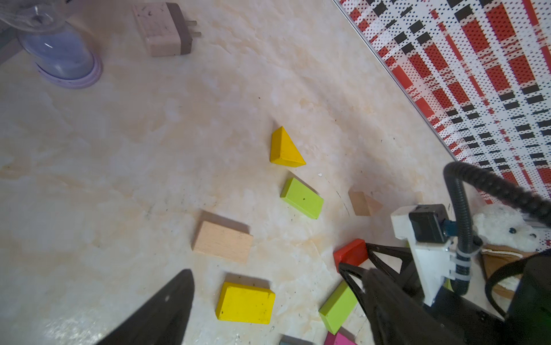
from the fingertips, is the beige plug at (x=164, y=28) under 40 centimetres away Yes
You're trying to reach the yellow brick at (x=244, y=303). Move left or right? left
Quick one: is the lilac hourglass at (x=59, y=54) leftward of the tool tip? Yes
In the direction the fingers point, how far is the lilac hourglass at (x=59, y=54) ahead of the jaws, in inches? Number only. 4.3
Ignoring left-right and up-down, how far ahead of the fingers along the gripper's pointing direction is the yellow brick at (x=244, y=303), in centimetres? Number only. 6.3
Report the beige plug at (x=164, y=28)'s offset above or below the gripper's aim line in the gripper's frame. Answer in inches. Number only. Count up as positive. 4.7
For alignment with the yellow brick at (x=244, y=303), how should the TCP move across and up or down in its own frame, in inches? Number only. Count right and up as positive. [-1.4, -4.9]
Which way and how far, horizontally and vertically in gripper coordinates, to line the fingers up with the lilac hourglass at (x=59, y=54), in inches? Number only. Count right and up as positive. [-6.7, 3.8]
